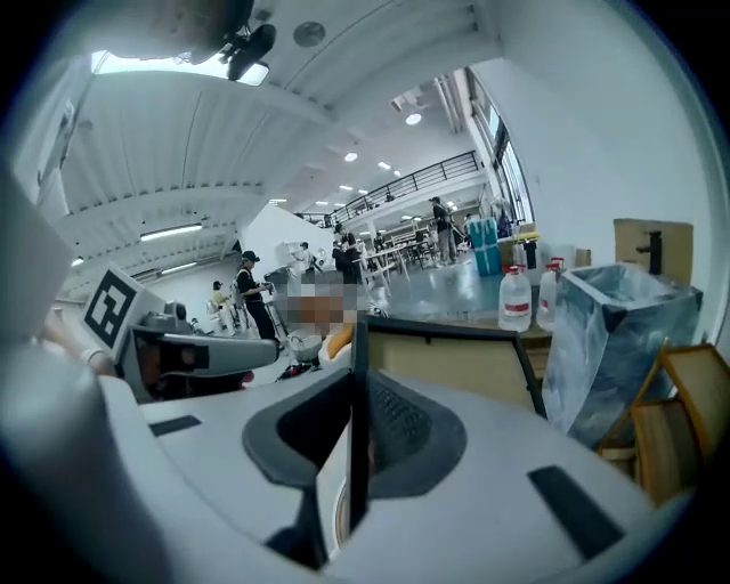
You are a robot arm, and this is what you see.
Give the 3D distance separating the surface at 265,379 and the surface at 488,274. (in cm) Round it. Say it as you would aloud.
three hundred fifty-one centimetres
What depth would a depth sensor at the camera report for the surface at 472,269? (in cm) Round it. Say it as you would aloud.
two hundred ninety-one centimetres
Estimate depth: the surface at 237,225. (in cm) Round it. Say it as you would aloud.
three hundred fifty-nine centimetres
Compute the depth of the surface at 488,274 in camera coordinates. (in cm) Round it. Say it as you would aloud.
two hundred thirty-seven centimetres
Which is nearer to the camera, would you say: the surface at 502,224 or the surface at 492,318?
the surface at 492,318
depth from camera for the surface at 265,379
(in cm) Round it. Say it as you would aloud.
one hundred eighty-two centimetres
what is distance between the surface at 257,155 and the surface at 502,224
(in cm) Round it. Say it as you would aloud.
five hundred twenty-one centimetres
